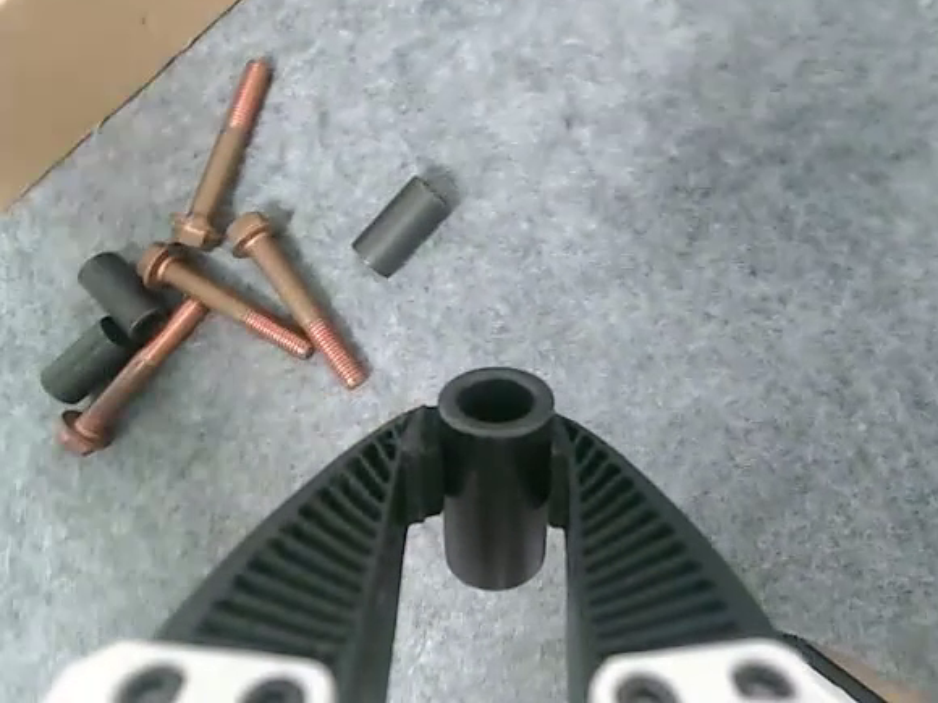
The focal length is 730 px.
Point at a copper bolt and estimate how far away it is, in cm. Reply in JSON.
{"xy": [249, 233], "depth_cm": 26.5}
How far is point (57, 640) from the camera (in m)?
0.288
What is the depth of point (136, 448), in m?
0.287
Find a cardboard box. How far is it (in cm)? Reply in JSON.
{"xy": [102, 4], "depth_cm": 25.0}
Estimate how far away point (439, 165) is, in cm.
26.8
